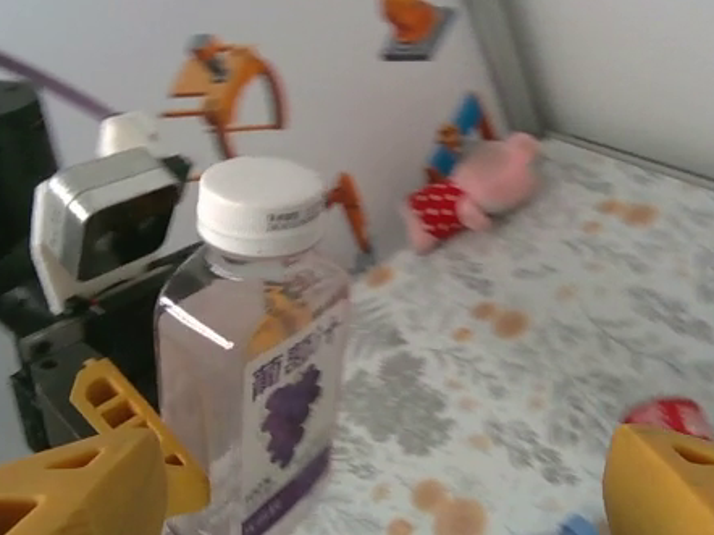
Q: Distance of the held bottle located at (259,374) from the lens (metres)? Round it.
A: roughly 0.21 metres
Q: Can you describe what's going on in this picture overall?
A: A clear bottle with a white cap and a purple grape picture on its label stands close to the camera, next to black and silver robotic hardware. Behind it is a surface with a grey and orange floral pattern, where a pink plush toy in red polka dots and a few other colourful items lie. Yellow-orange gripper fingers show at the bottom corners.
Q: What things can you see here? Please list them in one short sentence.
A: I can see a clear bottle with a white cap, a pink plush toy, a red object, part of a blue object, some orange parts, black and silver robotic hardware, and yellow-orange gripper fingers.
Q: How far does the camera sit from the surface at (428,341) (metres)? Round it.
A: roughly 0.72 metres
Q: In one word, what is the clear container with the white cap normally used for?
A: Drinking
